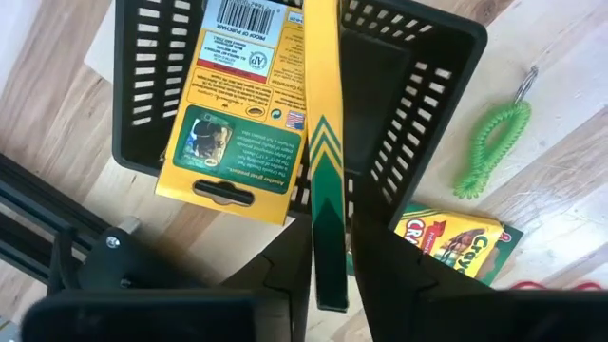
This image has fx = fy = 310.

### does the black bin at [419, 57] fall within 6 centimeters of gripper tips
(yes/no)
No.

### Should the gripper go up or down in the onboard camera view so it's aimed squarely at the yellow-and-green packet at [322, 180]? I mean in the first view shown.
Up.

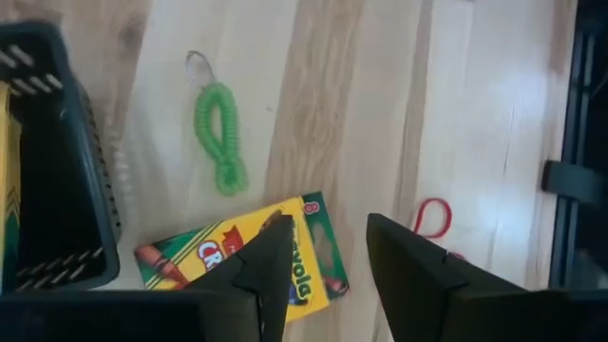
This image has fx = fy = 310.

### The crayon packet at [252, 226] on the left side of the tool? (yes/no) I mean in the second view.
Yes.

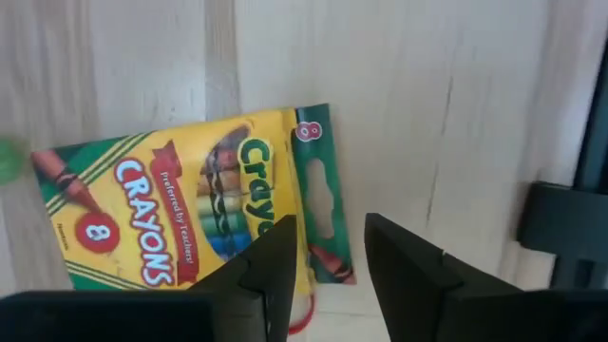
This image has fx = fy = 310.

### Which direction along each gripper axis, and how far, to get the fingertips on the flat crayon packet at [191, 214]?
Left 5.2 centimeters, then up 0.3 centimeters, then forward 0.4 centimeters.

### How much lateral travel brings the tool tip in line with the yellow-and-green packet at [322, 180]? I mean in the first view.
Left 0.5 centimeters.

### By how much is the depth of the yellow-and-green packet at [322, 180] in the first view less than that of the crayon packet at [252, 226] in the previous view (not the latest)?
9.5 centimeters.

